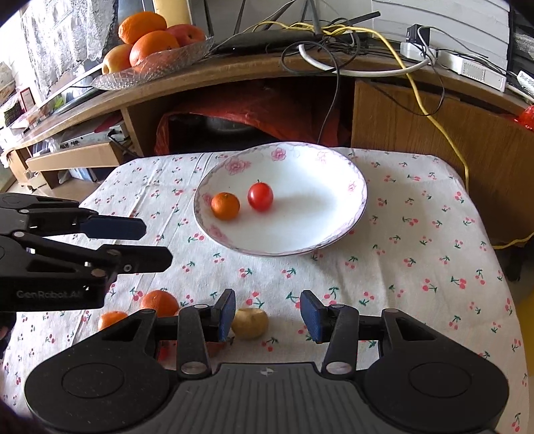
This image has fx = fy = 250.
I need to know whether the small red tomato at (260, 193) is narrow enough for fingers that open to 1 cm. Is it? Return a boolean.
false

Considering the location of the white floral plate at (319, 190), what displacement along the camera's left/right, up/down and forward/back would the small red tomato at (260, 193) need to reach it? Use centimeters.
right 6.5, up 0.8, forward 2.2

